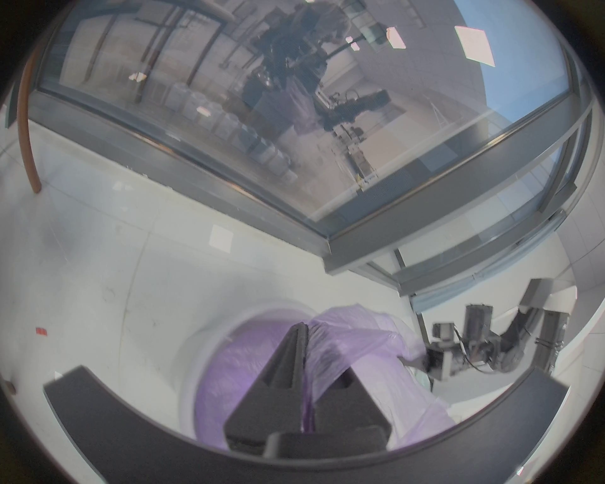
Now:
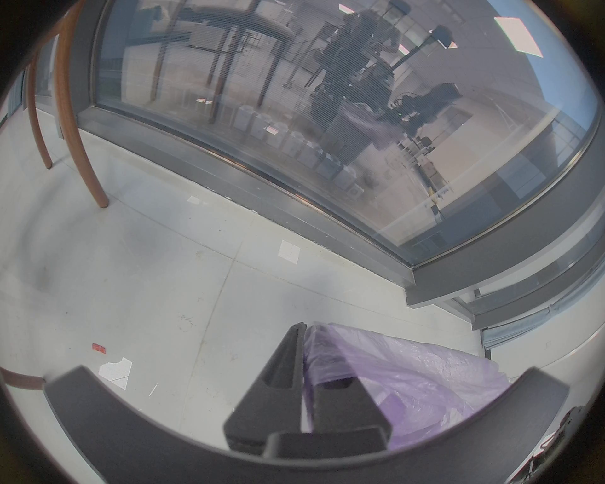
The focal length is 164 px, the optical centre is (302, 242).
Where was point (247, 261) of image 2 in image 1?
[164, 234]
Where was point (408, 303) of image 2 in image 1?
[326, 271]
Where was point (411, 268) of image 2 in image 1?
[327, 240]
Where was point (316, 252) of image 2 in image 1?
[232, 226]
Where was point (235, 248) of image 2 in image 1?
[152, 223]
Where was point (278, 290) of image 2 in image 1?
[194, 260]
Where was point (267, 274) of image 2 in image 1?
[183, 245]
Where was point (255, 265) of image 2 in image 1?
[171, 237]
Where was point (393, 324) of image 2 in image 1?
[314, 290]
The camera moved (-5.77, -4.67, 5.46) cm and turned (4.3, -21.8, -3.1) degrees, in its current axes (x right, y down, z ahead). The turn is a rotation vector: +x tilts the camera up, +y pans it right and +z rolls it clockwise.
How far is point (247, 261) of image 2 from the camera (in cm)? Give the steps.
In image 1: (164, 234)
Lens distortion: too large to triangulate
Estimated depth ≈ 34.8 cm
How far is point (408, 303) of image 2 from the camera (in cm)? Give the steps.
In image 1: (326, 271)
Lens distortion: too large to triangulate
Estimated depth ≈ 56.8 cm
